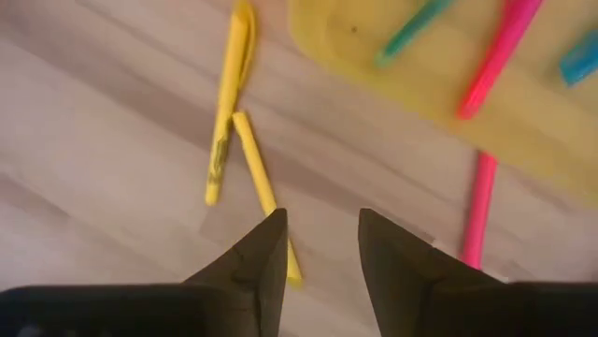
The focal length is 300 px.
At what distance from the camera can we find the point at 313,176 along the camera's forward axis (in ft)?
0.694

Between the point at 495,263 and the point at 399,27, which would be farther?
the point at 495,263

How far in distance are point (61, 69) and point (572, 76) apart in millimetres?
325

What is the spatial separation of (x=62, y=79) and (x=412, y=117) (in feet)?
0.814

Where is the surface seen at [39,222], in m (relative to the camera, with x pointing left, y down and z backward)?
(0.223, 0.045, -0.261)

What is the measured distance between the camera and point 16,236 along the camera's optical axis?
270 mm

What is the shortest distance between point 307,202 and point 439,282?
0.525 feet

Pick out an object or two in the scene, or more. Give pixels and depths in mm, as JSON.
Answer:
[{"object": "yellow markers", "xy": [225, 123], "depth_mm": 203}, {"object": "pink marker", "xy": [478, 211], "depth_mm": 198}, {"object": "green marker", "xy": [416, 27], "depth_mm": 174}, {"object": "yellow tray", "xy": [439, 94], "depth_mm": 183}]

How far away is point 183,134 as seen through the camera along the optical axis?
0.217 meters

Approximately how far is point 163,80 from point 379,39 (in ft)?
0.476

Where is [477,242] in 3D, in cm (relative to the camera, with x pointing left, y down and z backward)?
(-12.4, 4.9, -20.3)

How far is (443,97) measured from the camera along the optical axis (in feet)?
0.602

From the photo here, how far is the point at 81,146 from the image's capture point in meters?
0.232

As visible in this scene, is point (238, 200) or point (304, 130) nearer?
point (304, 130)

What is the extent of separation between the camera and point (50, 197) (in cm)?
25.1

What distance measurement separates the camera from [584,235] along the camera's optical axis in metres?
0.196

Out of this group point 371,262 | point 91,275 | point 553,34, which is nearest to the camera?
point 371,262

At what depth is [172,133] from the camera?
0.218m
